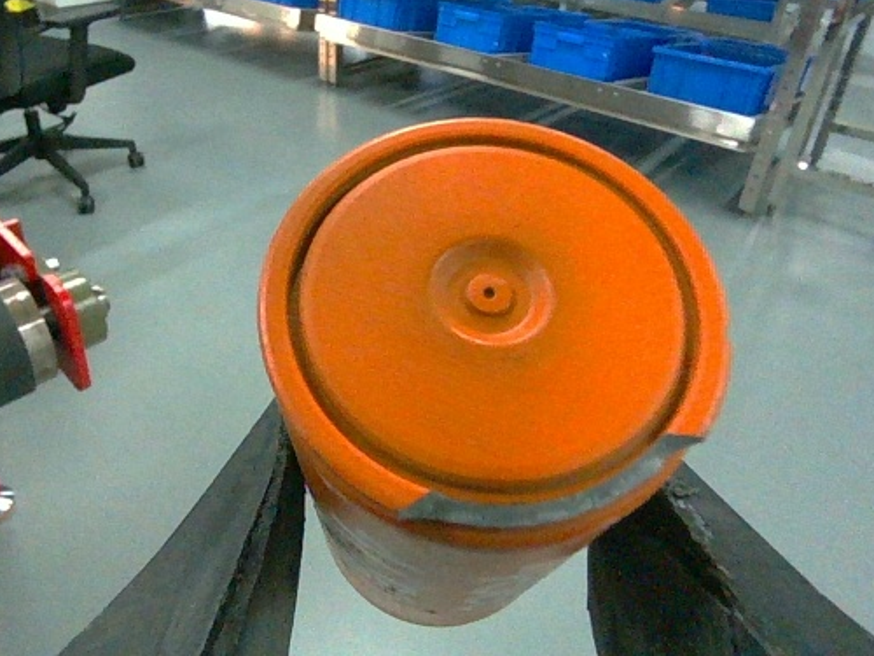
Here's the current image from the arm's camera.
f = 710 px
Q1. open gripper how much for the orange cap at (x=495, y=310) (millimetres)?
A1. Best guess: 44 millimetres.

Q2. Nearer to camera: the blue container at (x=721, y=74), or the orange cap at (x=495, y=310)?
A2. It looks like the orange cap is nearer.

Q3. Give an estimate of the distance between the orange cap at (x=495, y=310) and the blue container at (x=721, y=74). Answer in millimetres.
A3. Estimated: 2443 millimetres.

